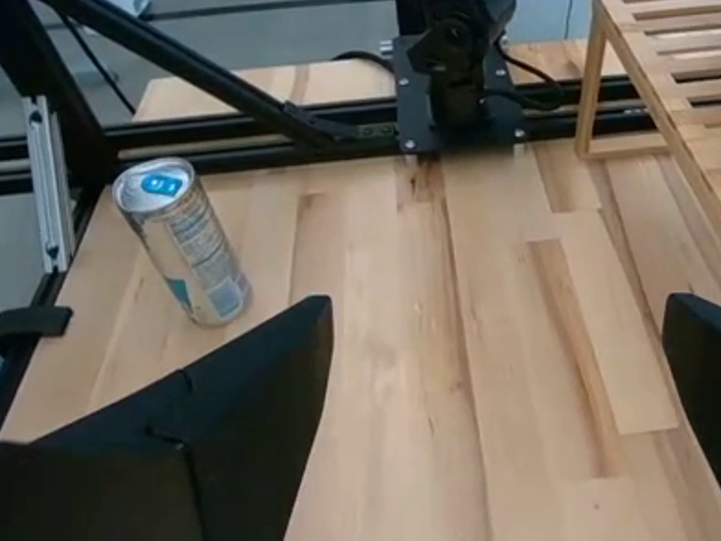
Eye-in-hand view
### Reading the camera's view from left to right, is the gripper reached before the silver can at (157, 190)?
no

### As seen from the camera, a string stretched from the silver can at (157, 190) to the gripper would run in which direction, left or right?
right

